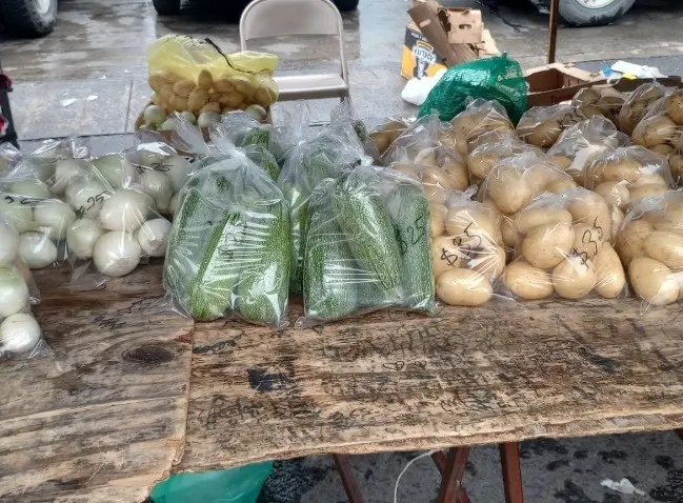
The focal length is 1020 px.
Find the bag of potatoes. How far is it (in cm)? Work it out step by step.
Pixel: (208, 76)
Opposite edges: (149, 68), (276, 85)
Span in pixels = √((276 - 149)² + (85 - 68)²) = 128 px
Actual span ≈ 30.0 cm
Depth = focal length × actual span / span in pixels = 1020 × 30.0 / 128 = 239.1 cm
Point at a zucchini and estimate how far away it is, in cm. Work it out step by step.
Pixel: (327, 268)
Opposite edges: (320, 204), (333, 319)
Span in pixels = √((333 - 320)² + (319 - 204)²) = 116 px
Actual span ≈ 17.7 cm
Depth = focal length × actual span / span in pixels = 1020 × 17.7 / 116 = 155.6 cm
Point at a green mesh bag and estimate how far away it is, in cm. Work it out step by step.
Pixel: (479, 85)
Opposite edges: (420, 107), (524, 80)
Span in pixels = √((524 - 420)² + (107 - 80)²) = 107 px
Actual span ≈ 24.6 cm
Depth = focal length × actual span / span in pixels = 1020 × 24.6 / 107 = 234.5 cm
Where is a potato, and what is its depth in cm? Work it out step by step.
Pixel: (540, 218)
Opposite edges: (514, 222), (570, 214)
Span in pixels = √((570 - 514)² + (222 - 214)²) = 57 px
Actual span ≈ 9.2 cm
Depth = focal length × actual span / span in pixels = 1020 × 9.2 / 57 = 164.6 cm
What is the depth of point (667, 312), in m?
1.596
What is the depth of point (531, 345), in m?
1.523
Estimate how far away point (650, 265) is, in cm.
160.4
